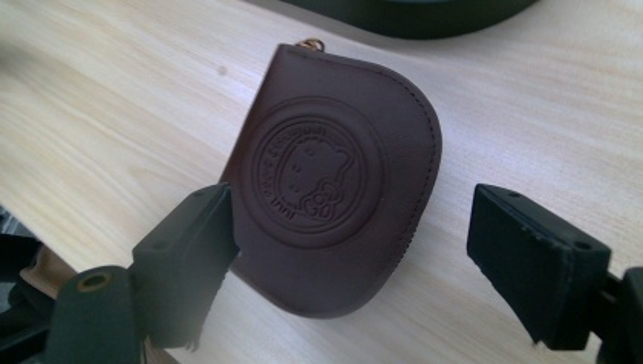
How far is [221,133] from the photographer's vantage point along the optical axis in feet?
0.621

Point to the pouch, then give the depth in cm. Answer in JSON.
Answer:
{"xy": [334, 178], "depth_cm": 13.5}

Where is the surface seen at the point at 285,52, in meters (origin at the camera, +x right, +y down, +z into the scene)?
(-0.015, -0.055, 0.142)

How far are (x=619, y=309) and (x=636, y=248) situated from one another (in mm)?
100

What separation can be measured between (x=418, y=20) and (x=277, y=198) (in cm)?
10.1

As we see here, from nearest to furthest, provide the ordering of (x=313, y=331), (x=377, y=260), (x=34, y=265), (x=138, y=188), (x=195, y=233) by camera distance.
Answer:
(x=195, y=233) < (x=377, y=260) < (x=313, y=331) < (x=138, y=188) < (x=34, y=265)

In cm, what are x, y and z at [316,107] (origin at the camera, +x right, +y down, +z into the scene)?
(-0.2, -3.1, 13.8)

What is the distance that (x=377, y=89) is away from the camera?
0.434 feet

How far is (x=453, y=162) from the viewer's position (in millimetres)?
154

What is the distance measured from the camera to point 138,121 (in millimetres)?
207

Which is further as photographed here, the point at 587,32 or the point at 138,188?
the point at 138,188

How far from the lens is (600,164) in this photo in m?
0.138

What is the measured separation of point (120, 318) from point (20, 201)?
0.245m

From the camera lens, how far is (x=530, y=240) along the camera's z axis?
73 mm

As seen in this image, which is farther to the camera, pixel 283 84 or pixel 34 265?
pixel 34 265

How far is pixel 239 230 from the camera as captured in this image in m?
0.145

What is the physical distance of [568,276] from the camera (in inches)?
2.53

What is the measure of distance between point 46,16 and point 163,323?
287mm
